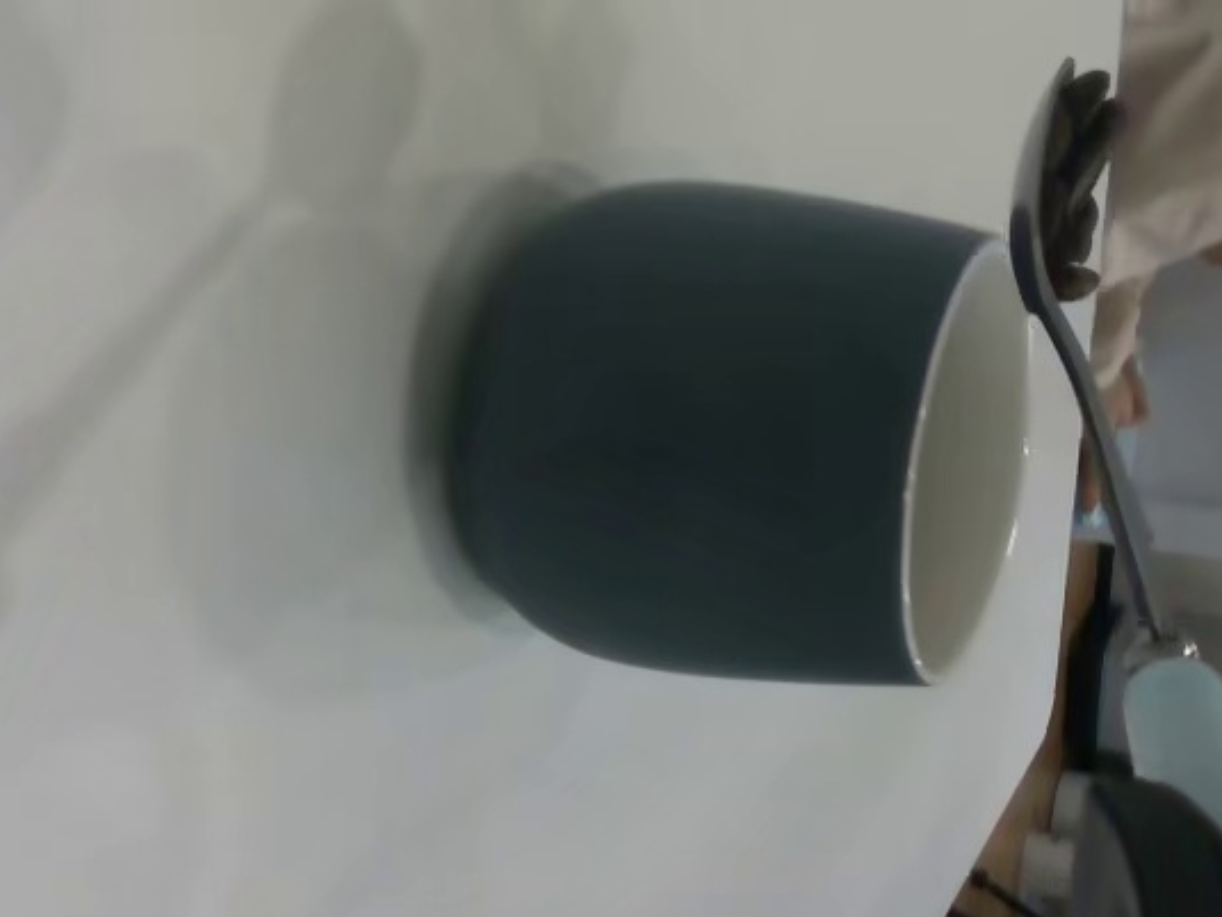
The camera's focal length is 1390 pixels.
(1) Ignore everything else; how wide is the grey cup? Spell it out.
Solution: one hundred seventeen millimetres
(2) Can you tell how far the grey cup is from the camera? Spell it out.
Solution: two hundred thirty-eight millimetres
